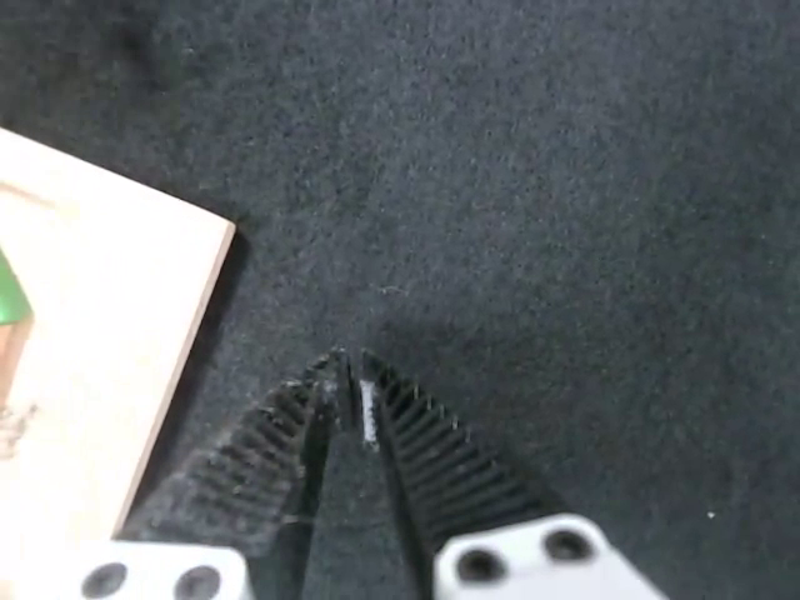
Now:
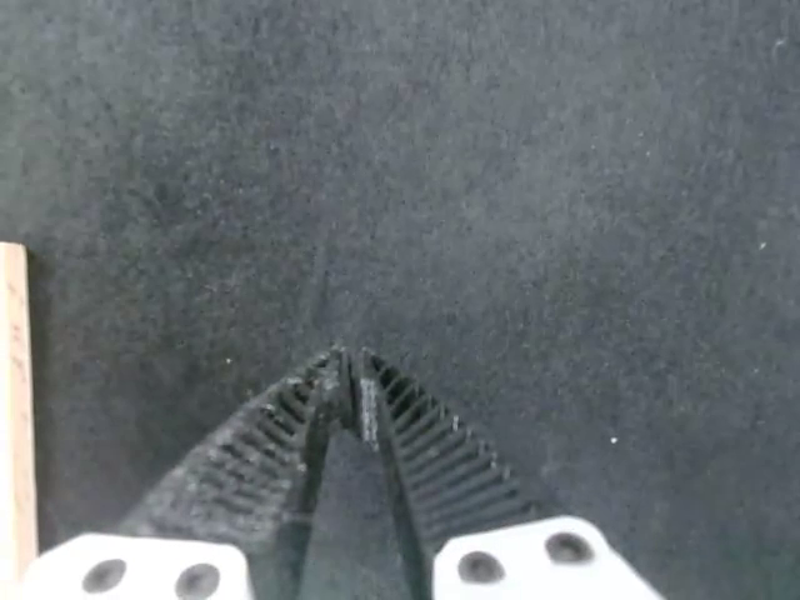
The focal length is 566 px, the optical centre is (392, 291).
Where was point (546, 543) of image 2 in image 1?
on the gripper
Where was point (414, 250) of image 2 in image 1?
[575, 296]
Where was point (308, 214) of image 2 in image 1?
[485, 237]
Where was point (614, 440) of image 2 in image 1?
[706, 516]
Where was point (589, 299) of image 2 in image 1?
[721, 380]
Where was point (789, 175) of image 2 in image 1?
out of view
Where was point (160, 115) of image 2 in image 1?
[371, 105]
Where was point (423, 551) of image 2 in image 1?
on the gripper
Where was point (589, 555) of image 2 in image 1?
on the gripper
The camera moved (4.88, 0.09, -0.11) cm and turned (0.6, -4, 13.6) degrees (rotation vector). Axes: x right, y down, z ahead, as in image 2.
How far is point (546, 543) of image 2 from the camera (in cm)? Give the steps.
In image 1: it moves with the camera, so can't triangulate
Depth ≈ 7.7 cm
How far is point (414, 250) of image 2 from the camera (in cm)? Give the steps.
In image 1: (575, 296)
Lens distortion: small
With the camera's turn undone = (575, 296) rotated by (-0.6, 4, -13.6) degrees = (616, 253)
Disparity in x = 616 - 414 = 202 px
Pixels from centre = 616 - 392 = 224 px
Depth = (focal length · move right - pixels from centre · move ahead) / disparity = (566 · 4.88 - 224 · (-0.11)) / 202 = (2762.08 - (-24.64)) / 202 = 2786.72 / 202 = 13.8 cm
